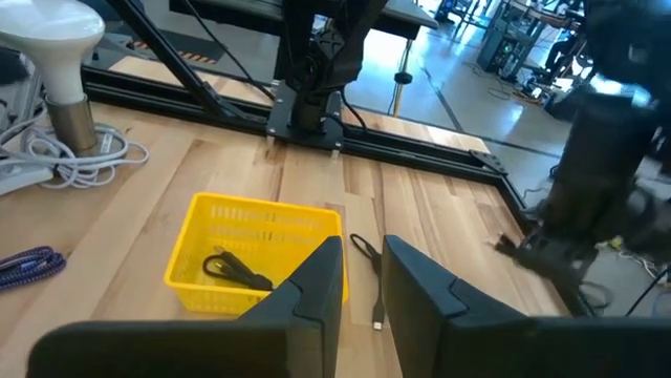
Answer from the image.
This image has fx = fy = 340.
Only counting the approach direction, the yellow basket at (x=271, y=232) is forward of the fingertip plane by 0.243 meters.
Relative to the jaws, the side-to-side position of the yellow basket is 0.080 meters to the left.
